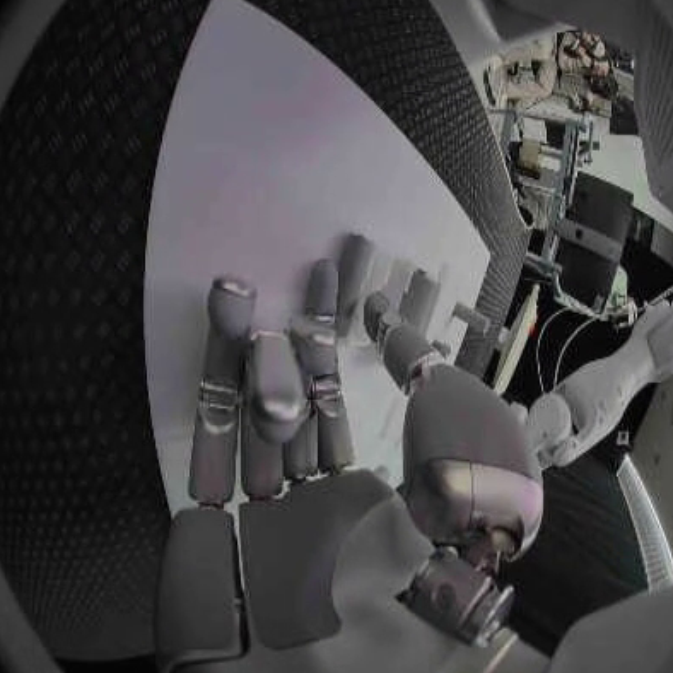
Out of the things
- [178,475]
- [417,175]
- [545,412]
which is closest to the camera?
[178,475]

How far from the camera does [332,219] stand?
0.393 feet

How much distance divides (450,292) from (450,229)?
6.0 centimetres

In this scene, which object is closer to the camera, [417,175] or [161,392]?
[161,392]

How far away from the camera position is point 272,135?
8.5 centimetres

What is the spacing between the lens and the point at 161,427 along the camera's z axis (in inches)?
3.83

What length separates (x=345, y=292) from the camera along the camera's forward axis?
0.134 metres

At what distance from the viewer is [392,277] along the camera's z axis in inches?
6.02

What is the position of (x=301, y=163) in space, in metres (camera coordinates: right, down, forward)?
(-0.018, -0.067, 0.098)

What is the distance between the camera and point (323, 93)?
0.294 feet

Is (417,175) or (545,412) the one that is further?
(545,412)

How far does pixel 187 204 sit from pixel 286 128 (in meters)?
0.051

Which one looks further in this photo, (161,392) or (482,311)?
(482,311)

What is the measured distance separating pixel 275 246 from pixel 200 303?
0.041 meters

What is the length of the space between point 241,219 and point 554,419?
18.57 inches

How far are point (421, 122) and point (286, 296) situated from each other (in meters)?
0.140

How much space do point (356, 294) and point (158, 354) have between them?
0.352 feet

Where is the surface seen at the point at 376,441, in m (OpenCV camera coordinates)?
(0.047, 0.100, 0.257)

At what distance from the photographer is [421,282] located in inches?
5.94

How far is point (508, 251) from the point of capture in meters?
0.374

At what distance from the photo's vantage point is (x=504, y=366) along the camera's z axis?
1.054m

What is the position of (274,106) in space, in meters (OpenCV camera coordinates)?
(-0.029, -0.081, 0.080)

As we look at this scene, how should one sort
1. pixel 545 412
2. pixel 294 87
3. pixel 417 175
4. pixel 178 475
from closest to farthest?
pixel 294 87 → pixel 178 475 → pixel 417 175 → pixel 545 412
